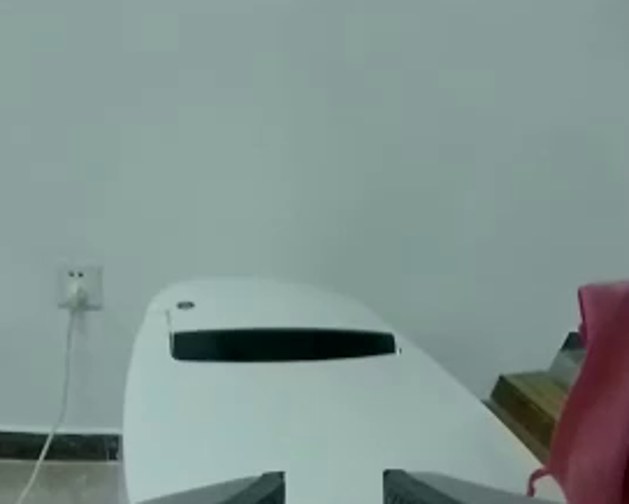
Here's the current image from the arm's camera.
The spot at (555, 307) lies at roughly 107 centimeters from the camera.
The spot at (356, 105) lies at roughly 65 centimeters from the camera.
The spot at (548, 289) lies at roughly 102 centimeters from the camera.
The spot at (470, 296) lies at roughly 90 centimeters from the camera.
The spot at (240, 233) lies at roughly 64 centimeters from the camera.
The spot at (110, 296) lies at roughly 58 centimeters from the camera.
